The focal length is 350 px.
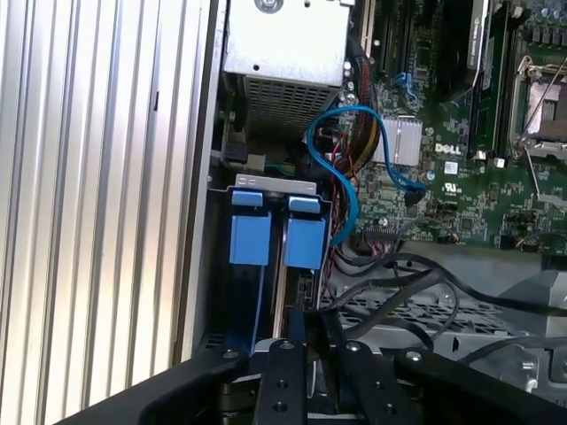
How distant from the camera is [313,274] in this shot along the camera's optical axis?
0.198 m

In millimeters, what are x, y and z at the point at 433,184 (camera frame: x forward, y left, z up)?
(340, -146, 32)

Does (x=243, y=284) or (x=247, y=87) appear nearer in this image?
(x=247, y=87)

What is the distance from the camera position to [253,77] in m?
0.180

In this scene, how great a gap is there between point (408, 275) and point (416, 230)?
45 mm

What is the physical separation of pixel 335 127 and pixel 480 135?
0.138 meters

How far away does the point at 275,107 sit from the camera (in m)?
0.230

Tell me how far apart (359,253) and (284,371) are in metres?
0.256

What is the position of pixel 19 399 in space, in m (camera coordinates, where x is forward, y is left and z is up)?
(0.314, 0.238, -0.165)

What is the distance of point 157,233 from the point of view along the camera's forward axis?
33.0 centimetres

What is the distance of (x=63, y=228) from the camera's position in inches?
12.51

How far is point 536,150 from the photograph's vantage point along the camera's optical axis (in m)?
0.338

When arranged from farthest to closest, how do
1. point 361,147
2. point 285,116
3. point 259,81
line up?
point 361,147
point 285,116
point 259,81

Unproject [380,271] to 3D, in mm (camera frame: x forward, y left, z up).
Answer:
(343, -95, -53)

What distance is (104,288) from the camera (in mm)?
323

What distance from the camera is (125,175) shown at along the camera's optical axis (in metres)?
0.326

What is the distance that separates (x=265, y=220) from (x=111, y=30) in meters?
0.265

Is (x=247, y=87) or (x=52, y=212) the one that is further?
(x=52, y=212)

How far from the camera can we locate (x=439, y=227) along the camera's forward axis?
0.341m

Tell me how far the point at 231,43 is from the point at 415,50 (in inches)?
9.09

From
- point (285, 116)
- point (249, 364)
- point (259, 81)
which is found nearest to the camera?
point (249, 364)

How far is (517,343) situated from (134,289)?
31.0 cm

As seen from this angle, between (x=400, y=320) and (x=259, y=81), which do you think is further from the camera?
(x=400, y=320)
